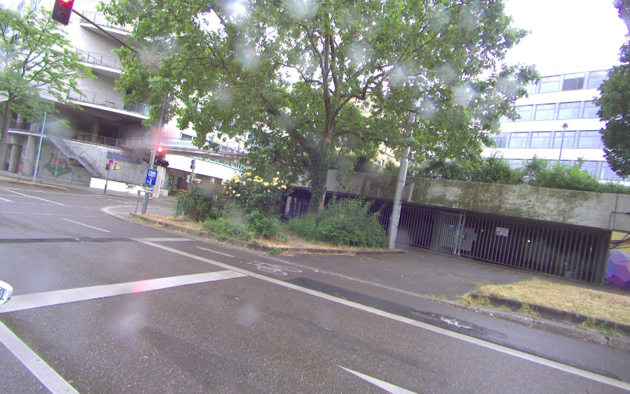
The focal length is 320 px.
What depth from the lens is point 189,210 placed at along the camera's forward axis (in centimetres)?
1344

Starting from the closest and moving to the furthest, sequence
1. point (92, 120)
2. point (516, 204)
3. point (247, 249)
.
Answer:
point (247, 249), point (516, 204), point (92, 120)

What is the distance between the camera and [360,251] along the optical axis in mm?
12658

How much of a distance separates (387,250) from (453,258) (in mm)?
4774

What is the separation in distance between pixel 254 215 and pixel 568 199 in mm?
14321

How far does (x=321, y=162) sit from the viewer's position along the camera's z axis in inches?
635

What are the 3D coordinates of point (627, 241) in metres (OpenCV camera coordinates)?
(12.90, 1.43, 13.44)

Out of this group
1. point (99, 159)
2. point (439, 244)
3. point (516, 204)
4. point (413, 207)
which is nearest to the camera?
point (516, 204)

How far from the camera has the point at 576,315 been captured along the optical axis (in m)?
5.87

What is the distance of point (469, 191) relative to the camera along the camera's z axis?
17.7 metres

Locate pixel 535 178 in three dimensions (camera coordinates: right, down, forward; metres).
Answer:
(11.11, -1.32, 16.46)

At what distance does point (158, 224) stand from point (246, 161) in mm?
9428

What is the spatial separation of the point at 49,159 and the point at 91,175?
215 inches

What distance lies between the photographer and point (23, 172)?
3667 cm

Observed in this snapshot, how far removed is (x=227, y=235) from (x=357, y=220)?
5.33 metres

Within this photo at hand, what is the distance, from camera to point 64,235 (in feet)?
26.0

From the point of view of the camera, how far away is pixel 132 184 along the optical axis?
3635 cm

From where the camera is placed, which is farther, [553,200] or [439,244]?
[439,244]

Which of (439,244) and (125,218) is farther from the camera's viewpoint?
(439,244)

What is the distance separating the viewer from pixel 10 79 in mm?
22596

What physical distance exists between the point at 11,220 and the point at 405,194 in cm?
1407

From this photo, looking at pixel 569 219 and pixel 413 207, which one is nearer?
pixel 569 219

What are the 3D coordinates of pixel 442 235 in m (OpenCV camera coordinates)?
(7.59, 1.70, 19.43)
